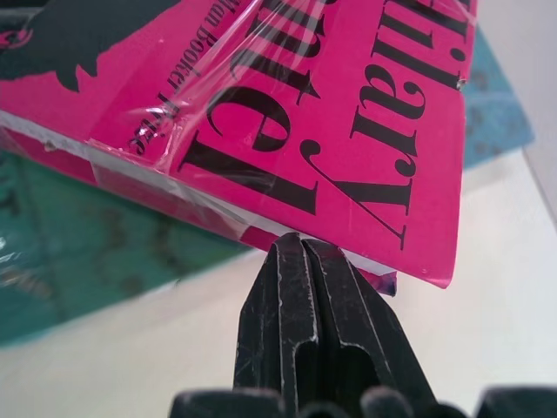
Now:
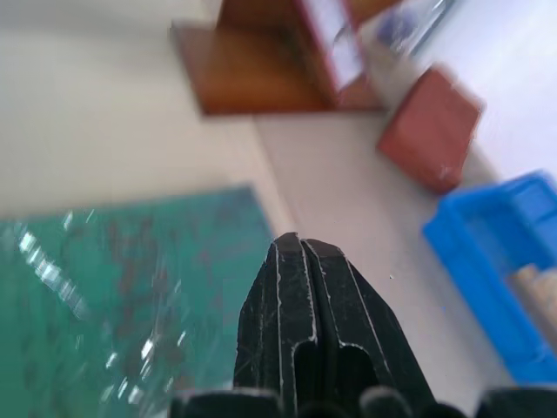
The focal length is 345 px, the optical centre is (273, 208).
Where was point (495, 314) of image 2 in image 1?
out of view
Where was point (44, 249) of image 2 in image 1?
out of view
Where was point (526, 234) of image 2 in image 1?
out of view
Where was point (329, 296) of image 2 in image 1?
on the gripper
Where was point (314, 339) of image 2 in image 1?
on the gripper
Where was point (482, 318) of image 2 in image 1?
out of view
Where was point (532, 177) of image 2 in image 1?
out of view
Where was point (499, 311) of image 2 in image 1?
out of view
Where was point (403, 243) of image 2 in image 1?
out of view
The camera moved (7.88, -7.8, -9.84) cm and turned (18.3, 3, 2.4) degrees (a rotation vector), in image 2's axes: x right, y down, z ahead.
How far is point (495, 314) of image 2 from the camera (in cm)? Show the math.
In image 1: out of view, so can't triangulate
Estimated depth ≈ 34.1 cm
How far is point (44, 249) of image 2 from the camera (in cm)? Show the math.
In image 1: out of view, so can't triangulate
Estimated depth ≈ 23.0 cm
